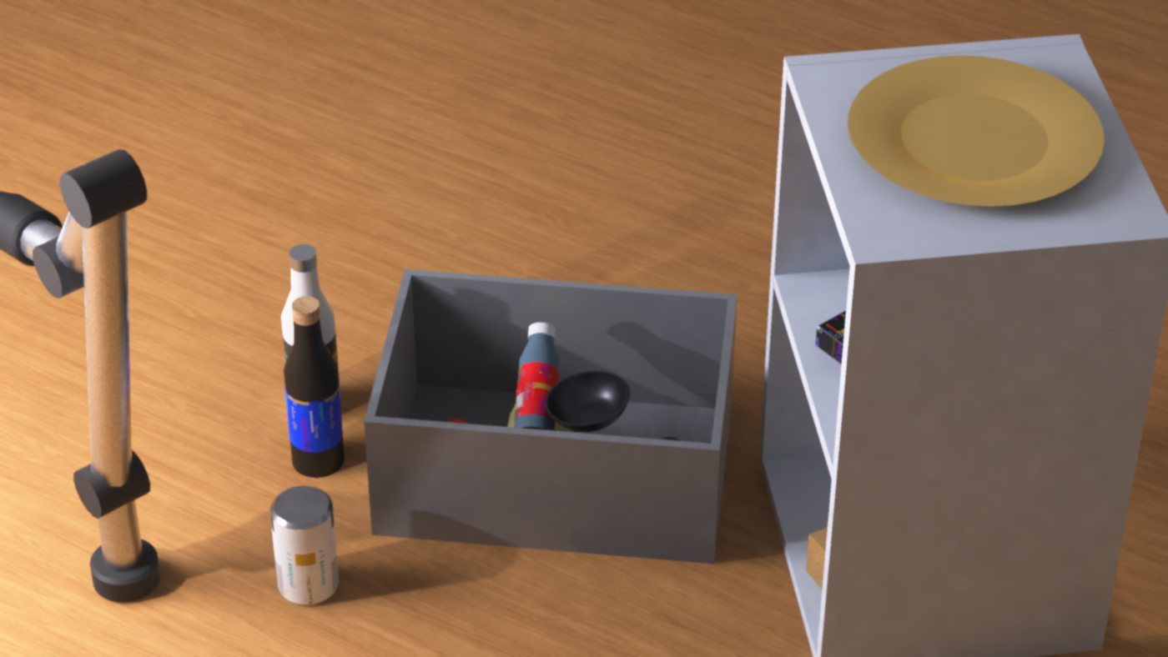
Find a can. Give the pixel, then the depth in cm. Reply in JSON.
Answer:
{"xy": [304, 544], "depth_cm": 283.2}

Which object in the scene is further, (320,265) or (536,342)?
(320,265)

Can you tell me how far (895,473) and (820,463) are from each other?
410 millimetres

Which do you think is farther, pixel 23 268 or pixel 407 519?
pixel 23 268

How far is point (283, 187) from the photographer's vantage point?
3.461 m

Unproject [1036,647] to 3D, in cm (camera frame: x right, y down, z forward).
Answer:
(47.7, 33.6, 283.4)

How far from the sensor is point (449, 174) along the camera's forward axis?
137.09 inches

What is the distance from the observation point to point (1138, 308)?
8.334 feet

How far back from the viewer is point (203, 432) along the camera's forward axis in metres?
3.105

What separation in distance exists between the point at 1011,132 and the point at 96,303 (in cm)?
89.9

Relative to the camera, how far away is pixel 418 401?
10.310 ft

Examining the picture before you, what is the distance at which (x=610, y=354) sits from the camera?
3.099 m

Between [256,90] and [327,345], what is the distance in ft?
2.241

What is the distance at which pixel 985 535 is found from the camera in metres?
2.712

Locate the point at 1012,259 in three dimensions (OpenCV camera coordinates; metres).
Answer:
(0.395, -0.063, 2.479)

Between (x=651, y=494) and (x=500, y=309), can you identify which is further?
(x=500, y=309)

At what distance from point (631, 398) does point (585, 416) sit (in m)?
0.202

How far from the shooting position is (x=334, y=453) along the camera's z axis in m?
3.036
